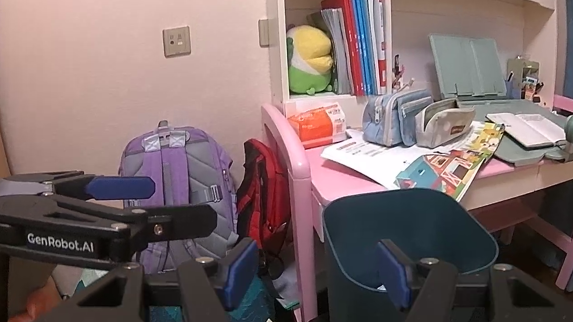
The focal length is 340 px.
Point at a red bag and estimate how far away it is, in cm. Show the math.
Pixel: (263, 195)
Endpoints: (261, 142), (265, 275)
Size in the image = √((265 - 261)² + (275 - 142)²) = 133 px
Actual size ≈ 36.3 cm
Depth = focal length × actual size / size in the image = 340 × 36.3 / 133 = 92.8 cm
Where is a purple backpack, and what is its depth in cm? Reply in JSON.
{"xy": [188, 167], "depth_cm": 91.8}
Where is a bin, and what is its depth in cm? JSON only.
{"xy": [424, 222], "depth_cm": 57.0}
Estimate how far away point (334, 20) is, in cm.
82.4
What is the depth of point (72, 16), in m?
0.775
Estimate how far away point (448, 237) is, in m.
0.534
